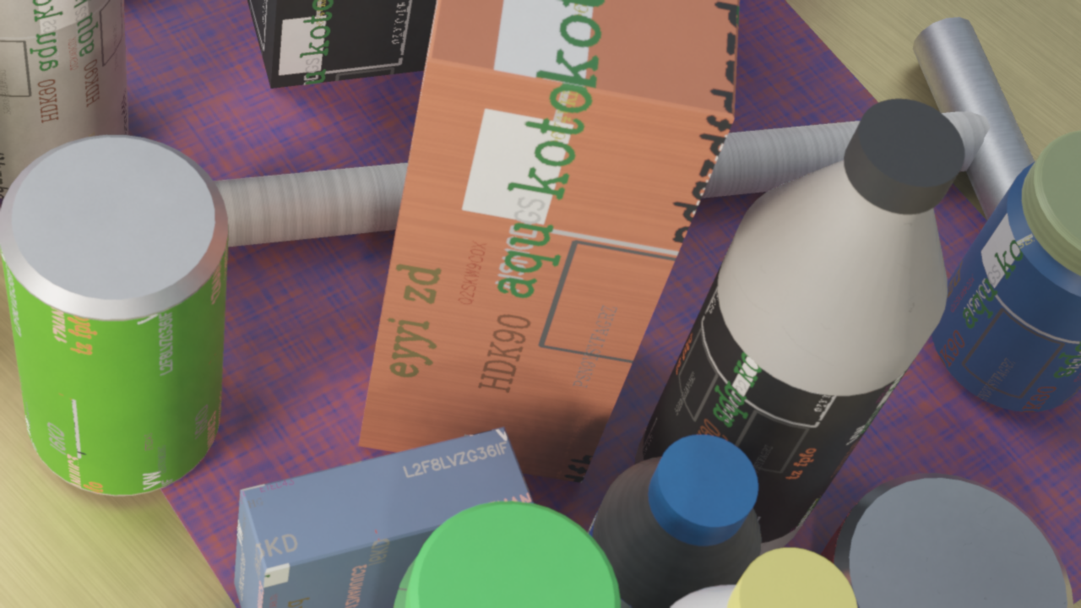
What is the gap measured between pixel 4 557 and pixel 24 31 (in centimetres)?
17.3

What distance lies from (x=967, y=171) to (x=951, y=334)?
0.093 metres

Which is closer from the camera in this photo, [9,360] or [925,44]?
[9,360]

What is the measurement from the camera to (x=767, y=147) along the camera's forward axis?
0.707 m

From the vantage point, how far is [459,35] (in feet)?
1.520

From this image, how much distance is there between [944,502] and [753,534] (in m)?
0.108

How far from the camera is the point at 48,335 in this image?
524 millimetres

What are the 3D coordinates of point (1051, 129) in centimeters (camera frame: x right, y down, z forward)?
(22.1, -7.5, 77.3)

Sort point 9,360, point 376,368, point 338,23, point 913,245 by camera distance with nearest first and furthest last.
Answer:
point 913,245 < point 376,368 < point 9,360 < point 338,23

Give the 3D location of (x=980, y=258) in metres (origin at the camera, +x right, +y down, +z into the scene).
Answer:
(0.161, -0.016, 0.653)

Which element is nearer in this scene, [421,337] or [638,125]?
[638,125]

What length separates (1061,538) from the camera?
2.175 feet

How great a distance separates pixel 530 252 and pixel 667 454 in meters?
0.072

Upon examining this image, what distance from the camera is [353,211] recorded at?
0.663 metres

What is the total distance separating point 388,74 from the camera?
2.379 ft

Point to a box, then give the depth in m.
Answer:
(544, 216), 0.509 m

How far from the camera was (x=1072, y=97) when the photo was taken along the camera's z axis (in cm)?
78.6

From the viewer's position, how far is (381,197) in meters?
0.664
